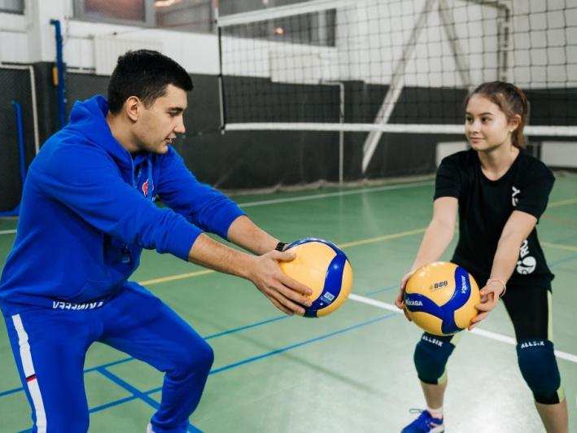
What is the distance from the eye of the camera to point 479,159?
2816 millimetres

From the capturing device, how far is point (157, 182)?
2712 mm

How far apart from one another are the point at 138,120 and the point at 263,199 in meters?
8.88

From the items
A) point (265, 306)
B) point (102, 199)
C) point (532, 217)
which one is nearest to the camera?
point (102, 199)

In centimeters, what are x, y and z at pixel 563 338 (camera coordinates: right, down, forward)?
(198, 88, 430)

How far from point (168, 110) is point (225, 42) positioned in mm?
9624

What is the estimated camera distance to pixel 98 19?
1002cm

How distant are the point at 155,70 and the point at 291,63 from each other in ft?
34.2

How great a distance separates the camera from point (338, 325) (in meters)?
4.58

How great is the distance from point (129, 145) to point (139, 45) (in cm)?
865

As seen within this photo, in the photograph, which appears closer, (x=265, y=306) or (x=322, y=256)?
(x=322, y=256)

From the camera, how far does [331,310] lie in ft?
7.35

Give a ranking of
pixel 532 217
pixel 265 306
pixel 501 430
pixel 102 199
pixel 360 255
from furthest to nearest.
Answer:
pixel 360 255 → pixel 265 306 → pixel 501 430 → pixel 532 217 → pixel 102 199

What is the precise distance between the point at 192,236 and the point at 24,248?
0.69 meters

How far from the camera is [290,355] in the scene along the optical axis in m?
4.00

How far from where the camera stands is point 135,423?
3111 millimetres

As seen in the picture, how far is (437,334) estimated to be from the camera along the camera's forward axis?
251 centimetres

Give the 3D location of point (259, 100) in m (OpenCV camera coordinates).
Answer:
(-0.58, -2.30, 11.87)

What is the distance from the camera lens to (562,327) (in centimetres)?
452

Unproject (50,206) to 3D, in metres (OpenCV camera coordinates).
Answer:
(-0.87, -0.04, 2.20)

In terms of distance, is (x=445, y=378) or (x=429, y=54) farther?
(x=429, y=54)

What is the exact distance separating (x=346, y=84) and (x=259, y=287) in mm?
11445
